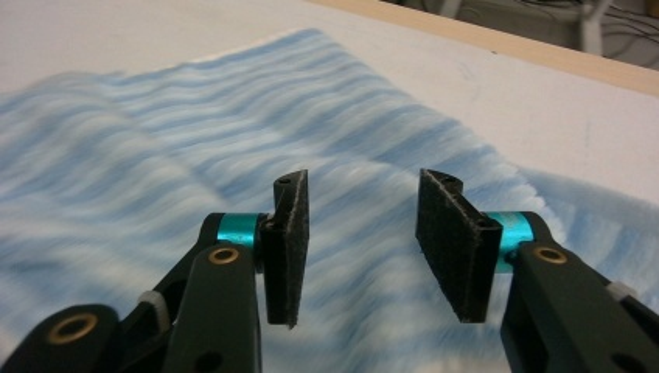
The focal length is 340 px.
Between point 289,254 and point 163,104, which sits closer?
point 289,254

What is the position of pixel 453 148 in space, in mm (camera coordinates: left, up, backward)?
(-69, 22, -186)

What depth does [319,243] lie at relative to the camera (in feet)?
0.527

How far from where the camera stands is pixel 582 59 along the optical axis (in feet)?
0.846

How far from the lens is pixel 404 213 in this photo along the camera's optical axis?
0.537 feet

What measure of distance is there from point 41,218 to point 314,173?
139 millimetres

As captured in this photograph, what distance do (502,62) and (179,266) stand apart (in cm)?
26.6

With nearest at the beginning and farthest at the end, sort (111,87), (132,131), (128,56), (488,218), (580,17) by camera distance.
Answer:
(488,218)
(132,131)
(111,87)
(128,56)
(580,17)

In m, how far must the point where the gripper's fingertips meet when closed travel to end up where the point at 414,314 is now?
0.053

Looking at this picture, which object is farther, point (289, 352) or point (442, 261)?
point (289, 352)

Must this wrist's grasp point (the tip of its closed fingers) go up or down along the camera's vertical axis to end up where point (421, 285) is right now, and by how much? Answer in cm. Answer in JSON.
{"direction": "down", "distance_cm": 3.1}

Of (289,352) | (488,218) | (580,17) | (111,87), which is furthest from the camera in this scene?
(580,17)

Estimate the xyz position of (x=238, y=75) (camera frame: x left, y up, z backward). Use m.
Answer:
(0.064, 0.080, -0.239)

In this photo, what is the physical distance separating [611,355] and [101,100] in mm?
272

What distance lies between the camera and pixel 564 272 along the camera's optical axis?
0.208 ft

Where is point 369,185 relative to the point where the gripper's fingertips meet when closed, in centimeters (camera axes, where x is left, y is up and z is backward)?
(-1.2, 0.9, -6.2)

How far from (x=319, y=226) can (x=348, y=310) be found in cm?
4.3

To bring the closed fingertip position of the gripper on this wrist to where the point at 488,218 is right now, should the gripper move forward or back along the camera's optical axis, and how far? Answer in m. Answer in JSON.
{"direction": "back", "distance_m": 0.034}

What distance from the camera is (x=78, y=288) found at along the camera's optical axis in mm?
146

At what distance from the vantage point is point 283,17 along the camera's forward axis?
11.42 inches

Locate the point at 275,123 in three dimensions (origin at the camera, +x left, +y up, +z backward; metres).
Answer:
(0.033, 0.040, -0.210)

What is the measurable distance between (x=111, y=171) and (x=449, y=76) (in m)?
0.225

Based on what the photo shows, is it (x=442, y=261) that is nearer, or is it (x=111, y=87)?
(x=442, y=261)

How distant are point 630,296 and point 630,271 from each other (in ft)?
0.406

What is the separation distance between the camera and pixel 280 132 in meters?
0.205

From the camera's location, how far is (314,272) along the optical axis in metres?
0.152

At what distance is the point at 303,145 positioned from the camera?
19.9cm
